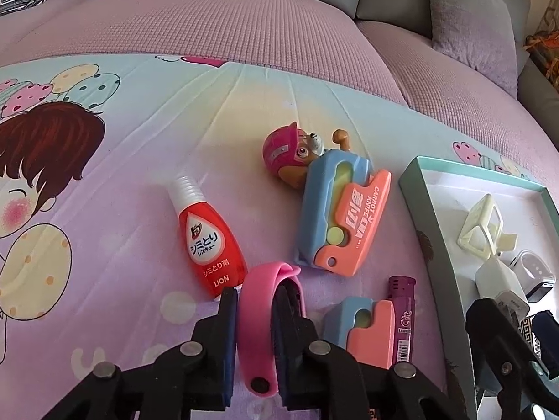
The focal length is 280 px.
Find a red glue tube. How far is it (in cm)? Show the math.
Pixel: (217, 260)
Edges: (184, 244), (225, 223)
Span in pixels = √((225 - 184)² + (244 - 223)²) = 46 px
Physical span ≈ 2.5 cm
Depth = focal length · physical span / span in pixels = 280 · 2.5 / 46 = 15.2 cm
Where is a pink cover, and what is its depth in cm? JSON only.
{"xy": [440, 87], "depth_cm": 37.3}
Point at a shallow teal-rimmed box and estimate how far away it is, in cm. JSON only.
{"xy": [457, 353], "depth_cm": 12.5}
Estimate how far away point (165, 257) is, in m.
0.154
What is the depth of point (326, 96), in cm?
25.8
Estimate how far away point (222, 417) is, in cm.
11.6
